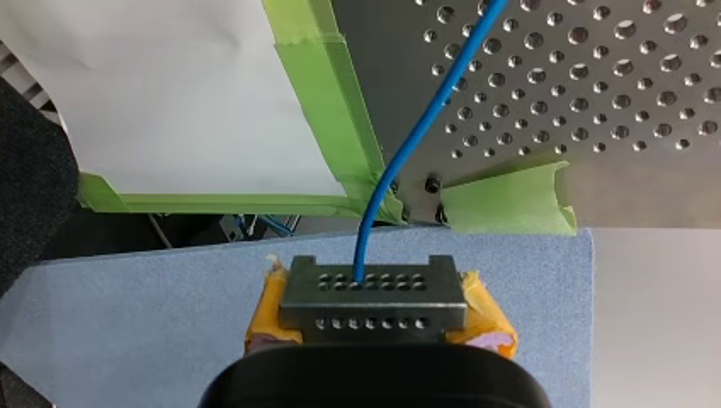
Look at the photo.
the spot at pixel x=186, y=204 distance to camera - 0.467 m
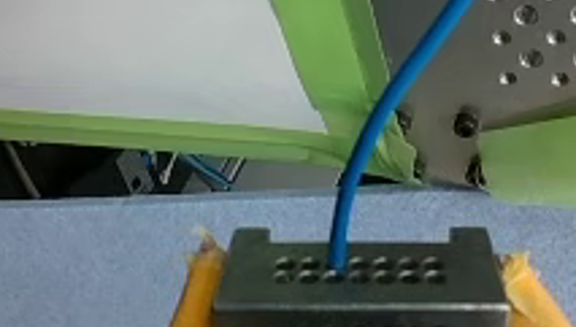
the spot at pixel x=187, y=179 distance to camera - 1.039 m
